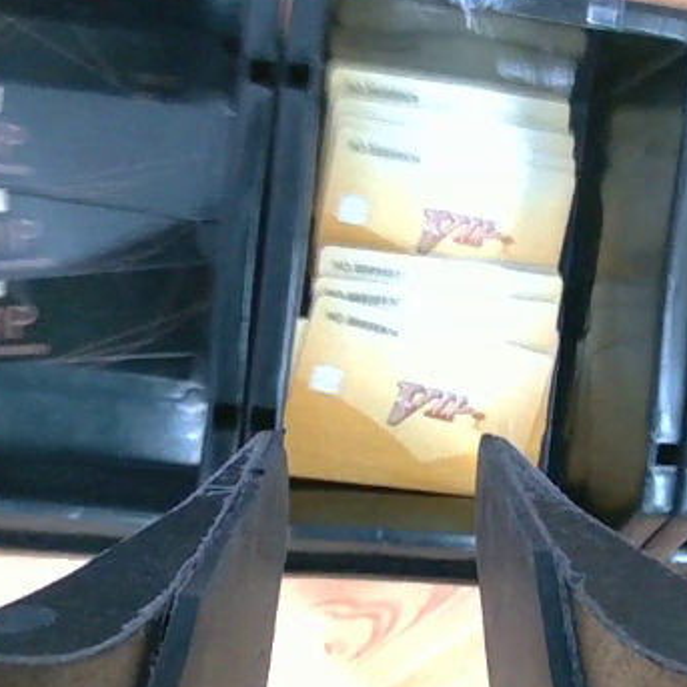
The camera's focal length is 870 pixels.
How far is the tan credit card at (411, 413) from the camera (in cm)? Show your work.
Physical span ≈ 5.4 cm
Edge pixels: (393, 487), (431, 336)
Span in the image = √((431 − 393)² + (487 − 336)²) = 156 px
Depth = focal length × physical span ÷ span in the image = 870 × 5.4 ÷ 156 = 30.1 cm
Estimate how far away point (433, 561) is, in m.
0.276
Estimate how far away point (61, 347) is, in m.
0.288
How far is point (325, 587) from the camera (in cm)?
31.0
